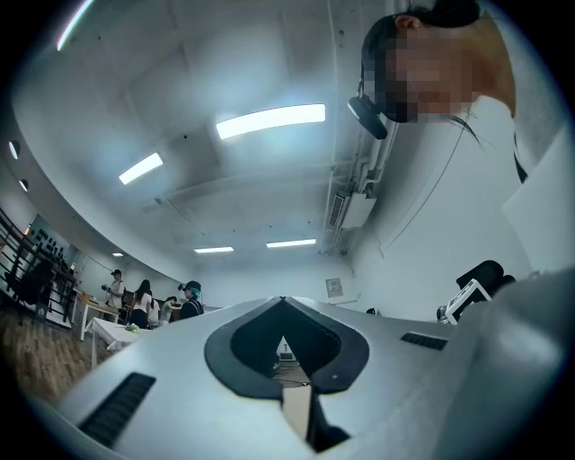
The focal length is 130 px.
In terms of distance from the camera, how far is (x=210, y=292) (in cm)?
422.3

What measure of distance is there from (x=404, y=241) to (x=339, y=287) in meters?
2.752

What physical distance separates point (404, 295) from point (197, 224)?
509.2 cm

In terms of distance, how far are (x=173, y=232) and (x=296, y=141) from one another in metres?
4.447

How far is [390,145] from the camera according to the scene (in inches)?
51.94

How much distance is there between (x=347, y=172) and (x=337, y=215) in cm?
86.2

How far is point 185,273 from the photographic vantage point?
415.2cm

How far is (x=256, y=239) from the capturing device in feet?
13.613

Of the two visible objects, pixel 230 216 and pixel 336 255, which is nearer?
pixel 230 216

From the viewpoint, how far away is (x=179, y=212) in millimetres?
2500

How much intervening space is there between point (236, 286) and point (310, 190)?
3.866 metres

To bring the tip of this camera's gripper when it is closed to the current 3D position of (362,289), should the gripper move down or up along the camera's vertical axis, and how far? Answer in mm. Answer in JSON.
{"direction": "down", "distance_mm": 1679}

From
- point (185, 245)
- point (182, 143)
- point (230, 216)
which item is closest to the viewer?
point (182, 143)

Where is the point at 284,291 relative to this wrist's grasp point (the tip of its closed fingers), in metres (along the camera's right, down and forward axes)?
(-0.067, 1.945, 4.001)

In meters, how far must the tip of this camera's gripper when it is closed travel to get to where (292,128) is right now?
2.479

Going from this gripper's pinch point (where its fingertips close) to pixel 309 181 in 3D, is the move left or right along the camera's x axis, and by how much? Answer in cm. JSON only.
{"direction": "right", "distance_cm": 44.5}

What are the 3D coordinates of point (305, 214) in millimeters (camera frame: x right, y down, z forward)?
(505, -390, 3421)

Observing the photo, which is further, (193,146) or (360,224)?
(360,224)

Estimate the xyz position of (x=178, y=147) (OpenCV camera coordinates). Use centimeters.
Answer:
(-203.5, -154.6, 191.6)

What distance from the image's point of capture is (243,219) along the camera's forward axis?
3453mm

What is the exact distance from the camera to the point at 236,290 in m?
4.224

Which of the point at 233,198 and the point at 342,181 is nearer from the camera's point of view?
the point at 342,181

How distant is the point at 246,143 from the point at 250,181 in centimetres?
76.3

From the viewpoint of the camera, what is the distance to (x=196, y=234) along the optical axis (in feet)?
12.489

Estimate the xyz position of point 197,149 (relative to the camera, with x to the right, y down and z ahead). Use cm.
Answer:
(-164.5, -148.2, 202.2)

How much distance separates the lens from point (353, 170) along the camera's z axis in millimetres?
2129

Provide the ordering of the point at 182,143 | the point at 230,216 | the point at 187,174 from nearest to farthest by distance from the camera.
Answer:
the point at 182,143, the point at 187,174, the point at 230,216
